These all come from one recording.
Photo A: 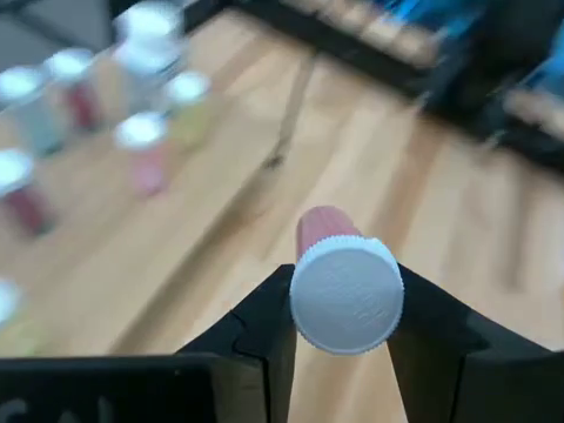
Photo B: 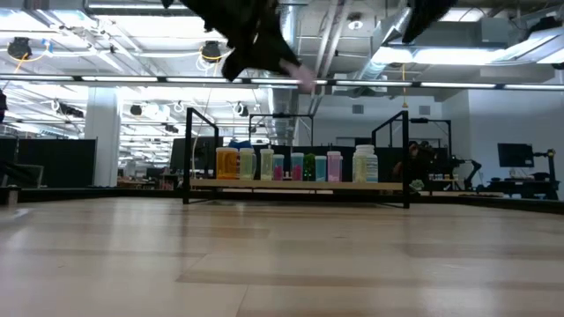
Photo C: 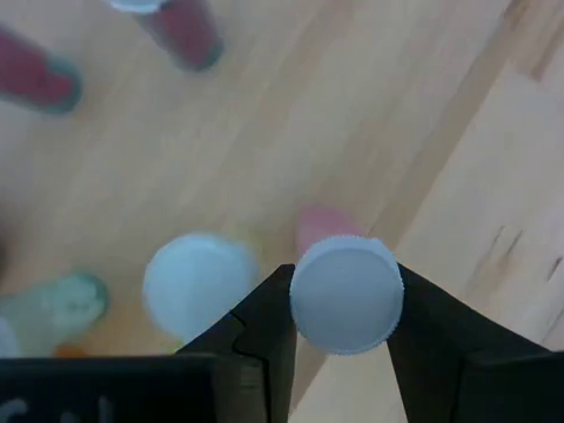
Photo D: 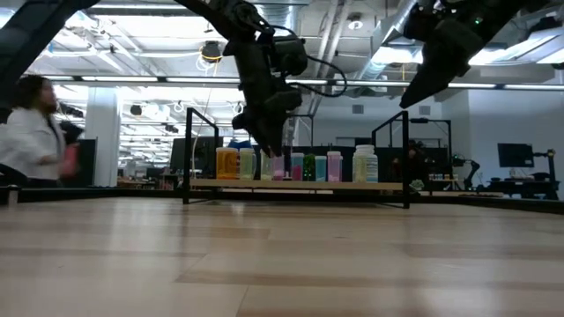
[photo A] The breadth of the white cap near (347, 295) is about 0.024 m.
